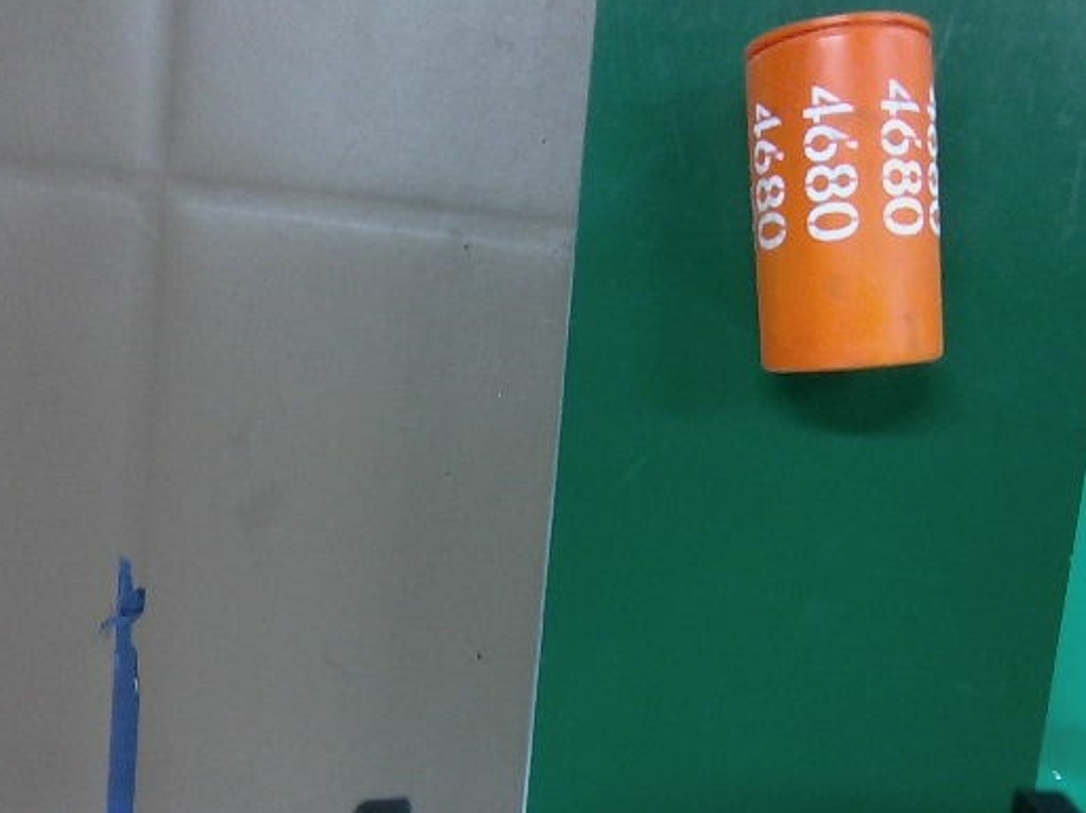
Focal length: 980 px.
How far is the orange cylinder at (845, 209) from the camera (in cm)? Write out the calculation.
Actual span ≈ 8.1 cm
Opposite edges: (838, 16), (852, 368)
Apparent span = √((852 − 838)² + (368 − 16)²) = 352 px
Distance from the camera = focal length × actual span ÷ apparent span = 980 × 8.1 ÷ 352 = 22.6 cm
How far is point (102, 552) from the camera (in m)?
0.356
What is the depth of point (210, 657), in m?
0.360
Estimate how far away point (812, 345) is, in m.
0.244
